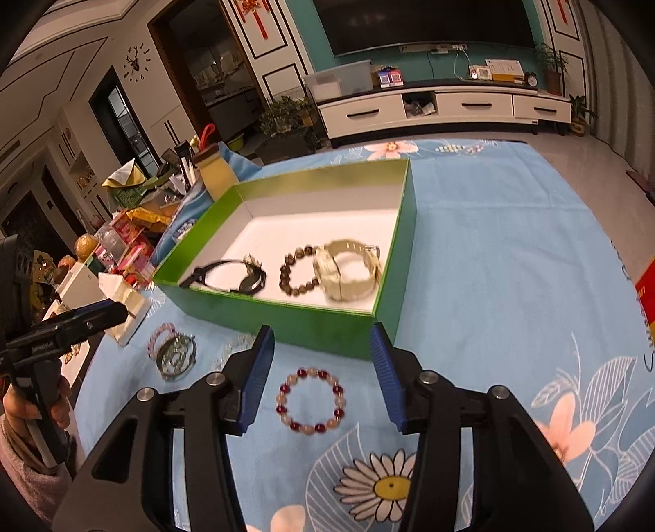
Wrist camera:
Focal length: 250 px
**Give the depth of pixel column 228, row 156 relative to the camera. Answer in millimeters. Tell me briefly.**
527 millimetres from the camera.

**Give the depth of pixel column 260, row 463 relative to the camera. Answer in millimeters. Tell me briefly.**
149 millimetres from the camera.

**Give the depth of pixel column 281, row 395 relative to the camera. Answer in millimeters. Tell me briefly.**
190 millimetres from the camera.

